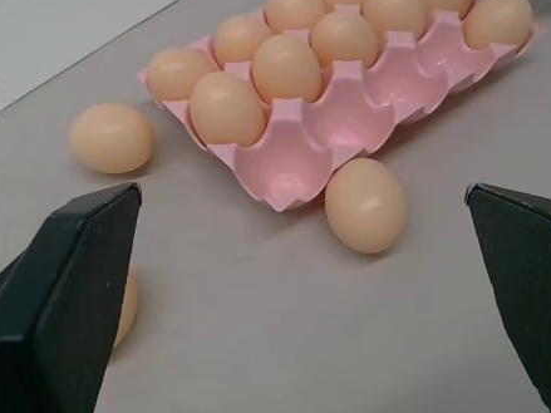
Operator: Is it the surface at column 166, row 30 or the surface at column 323, row 112 that's closer to the camera?
Robot: The surface at column 323, row 112.
Operator: Work out how far the surface at column 14, row 334 is from the camera's viewpoint.
Robot: 0.058 m.
Operator: How far off is the surface at column 354, row 127 from whoever took this picture?
Robot: 0.270 m.
Operator: Would you say the surface at column 10, row 73 sits under 0.2 m away from the camera? True or false?
Robot: False.
Operator: For the surface at column 280, row 39 and the surface at column 343, row 219, whose distance to the camera is larger?
Robot: The surface at column 280, row 39.
Operator: How long would a straight line from the surface at column 166, row 30 to the surface at column 343, row 219 be?
Robot: 0.224 m.
Operator: Could you tell me how far apart the surface at column 354, row 127 and the surface at column 14, row 334 really are?
Robot: 0.232 m.
